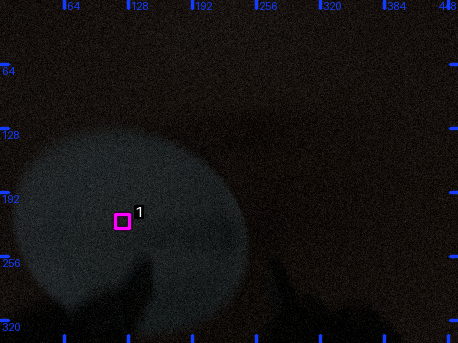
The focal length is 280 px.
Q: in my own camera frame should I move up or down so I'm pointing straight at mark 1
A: up
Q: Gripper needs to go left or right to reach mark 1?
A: left
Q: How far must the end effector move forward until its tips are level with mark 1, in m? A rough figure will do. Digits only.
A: 0.07
